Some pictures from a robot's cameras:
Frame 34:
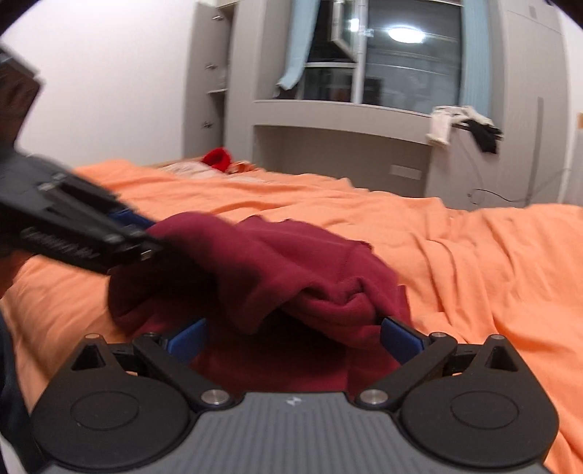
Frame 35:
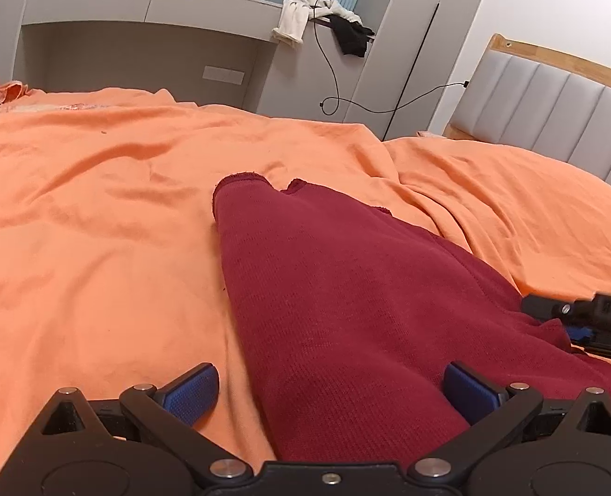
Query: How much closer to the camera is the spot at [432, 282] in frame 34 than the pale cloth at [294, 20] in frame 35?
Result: 109.1 centimeters
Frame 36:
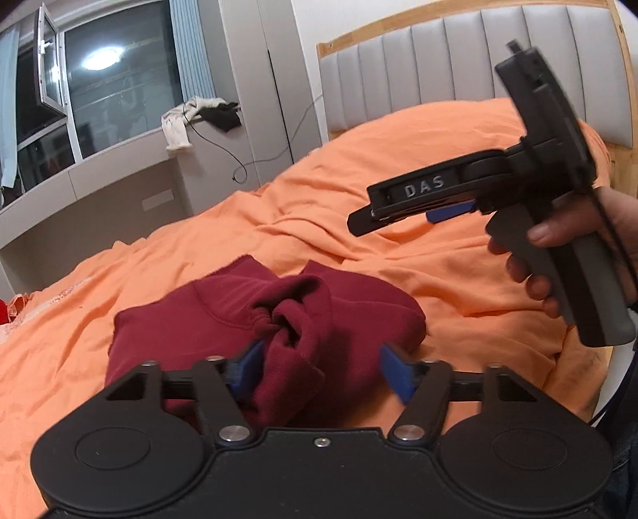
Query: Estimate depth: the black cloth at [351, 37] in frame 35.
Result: about 155.5 centimeters
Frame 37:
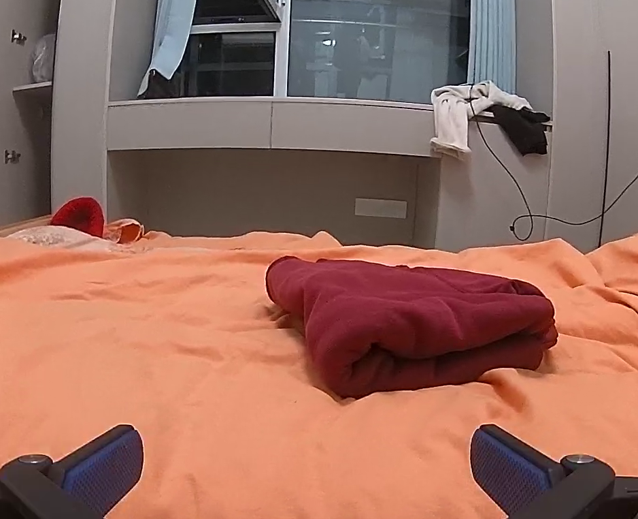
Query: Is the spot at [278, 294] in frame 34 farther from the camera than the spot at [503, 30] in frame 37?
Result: no
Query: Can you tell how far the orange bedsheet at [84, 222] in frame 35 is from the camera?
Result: about 24.1 centimeters
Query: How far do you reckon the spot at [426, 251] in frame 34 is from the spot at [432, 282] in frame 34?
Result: about 5.4 centimeters
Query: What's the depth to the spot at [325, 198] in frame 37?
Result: about 258.4 centimeters
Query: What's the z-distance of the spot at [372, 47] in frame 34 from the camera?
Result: about 200.6 centimeters
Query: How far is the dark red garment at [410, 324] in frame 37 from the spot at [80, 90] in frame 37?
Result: about 211.6 centimeters
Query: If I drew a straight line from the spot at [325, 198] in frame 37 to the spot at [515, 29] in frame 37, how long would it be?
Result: about 133.8 centimeters
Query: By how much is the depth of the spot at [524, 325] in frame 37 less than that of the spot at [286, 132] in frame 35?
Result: 19.7 centimeters
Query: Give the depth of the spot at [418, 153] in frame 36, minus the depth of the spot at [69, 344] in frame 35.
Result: 38.1 centimeters
